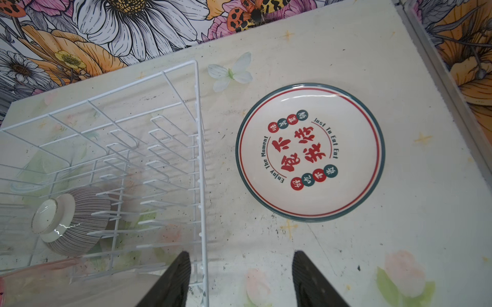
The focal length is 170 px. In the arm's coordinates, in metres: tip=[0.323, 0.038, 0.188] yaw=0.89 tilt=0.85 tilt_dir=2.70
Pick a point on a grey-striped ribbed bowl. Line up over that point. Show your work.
Grey-striped ribbed bowl: at (74, 243)
Going straight down, the gripper lands at: (270, 240)
Gap right in the picture ≈ -0.299 m
Gap up in the picture ≈ -0.004 m
Picture right, in the arm's axes = (cos(yaw), sin(yaw)) = (cos(0.89), sin(0.89)) = (0.629, 0.777)
Picture up, in the arm's axes = (-sin(yaw), cos(yaw)) = (-0.777, 0.629)
Move = gap right × picture right + gap up × picture up = -0.299 × (0.629, 0.777) + (-0.004) × (-0.777, 0.629) = (-0.185, -0.235) m
New position = tip + move = (0.323, 0.038) + (-0.185, -0.235) = (0.138, -0.197) m
Length of the move = √((-0.185)² + (-0.235)²) = 0.299 m
Lined up already (within 0.02 m)? 0.299 ≥ 0.02, so no
